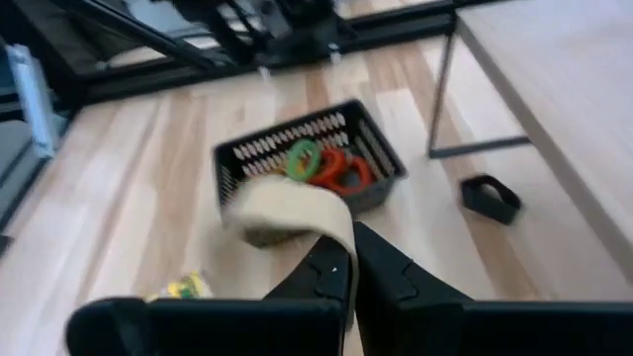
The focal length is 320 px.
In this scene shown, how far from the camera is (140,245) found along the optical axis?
1.071 feet

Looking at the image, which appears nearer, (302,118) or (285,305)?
(285,305)

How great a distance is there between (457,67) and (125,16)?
1.477ft

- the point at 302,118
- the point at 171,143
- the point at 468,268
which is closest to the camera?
the point at 468,268

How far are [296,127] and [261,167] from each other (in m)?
0.059

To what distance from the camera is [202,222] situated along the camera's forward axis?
33.1 cm

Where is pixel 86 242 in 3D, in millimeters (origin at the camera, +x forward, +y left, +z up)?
(340, 246, -68)

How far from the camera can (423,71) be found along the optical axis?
1.403ft

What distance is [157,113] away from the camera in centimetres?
47.1

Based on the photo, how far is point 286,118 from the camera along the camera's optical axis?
16.34 inches

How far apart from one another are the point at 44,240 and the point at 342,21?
493mm

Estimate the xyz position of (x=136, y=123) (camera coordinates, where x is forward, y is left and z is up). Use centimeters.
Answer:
(46.5, 26.2, 8.2)

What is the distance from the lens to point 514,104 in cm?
16.7

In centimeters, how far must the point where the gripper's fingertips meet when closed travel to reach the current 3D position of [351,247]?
2.5

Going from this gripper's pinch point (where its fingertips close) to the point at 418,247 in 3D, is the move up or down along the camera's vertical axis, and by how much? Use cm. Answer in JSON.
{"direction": "down", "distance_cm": 4.0}

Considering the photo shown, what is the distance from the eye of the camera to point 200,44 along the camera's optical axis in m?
0.566

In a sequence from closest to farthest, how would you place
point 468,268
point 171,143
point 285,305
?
point 285,305
point 468,268
point 171,143

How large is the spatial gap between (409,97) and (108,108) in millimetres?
458

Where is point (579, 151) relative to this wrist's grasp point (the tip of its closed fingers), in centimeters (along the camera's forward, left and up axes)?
(2.6, -10.1, 3.0)

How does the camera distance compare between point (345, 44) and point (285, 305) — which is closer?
point (285, 305)

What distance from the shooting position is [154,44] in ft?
1.509

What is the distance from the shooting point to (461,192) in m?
0.292

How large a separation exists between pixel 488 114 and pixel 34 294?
1.663 feet

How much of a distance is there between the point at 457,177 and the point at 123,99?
0.508 metres

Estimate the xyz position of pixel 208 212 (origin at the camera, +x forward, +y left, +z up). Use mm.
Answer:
(339, 115, -35)

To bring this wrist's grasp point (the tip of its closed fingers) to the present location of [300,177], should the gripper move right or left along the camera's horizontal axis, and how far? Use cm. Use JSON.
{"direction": "left", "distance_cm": 2.6}
